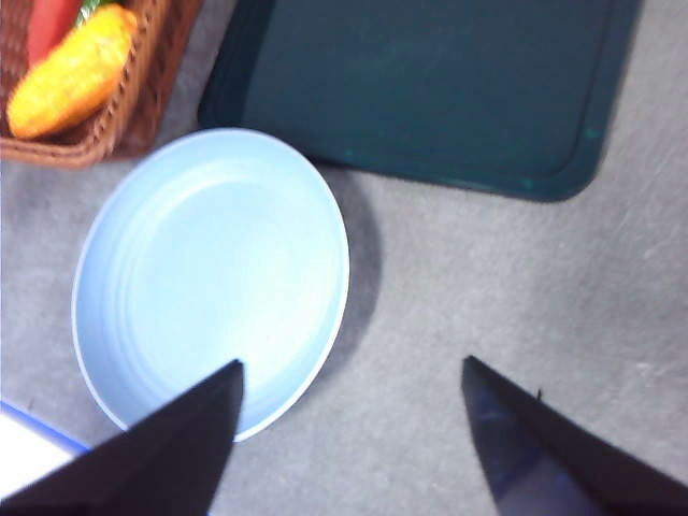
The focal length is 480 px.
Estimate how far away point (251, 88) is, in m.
0.347
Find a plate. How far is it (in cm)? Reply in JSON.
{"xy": [210, 274], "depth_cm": 32.5}
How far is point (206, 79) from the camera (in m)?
0.367
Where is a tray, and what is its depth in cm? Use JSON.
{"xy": [431, 87], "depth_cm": 29.7}
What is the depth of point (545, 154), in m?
0.266
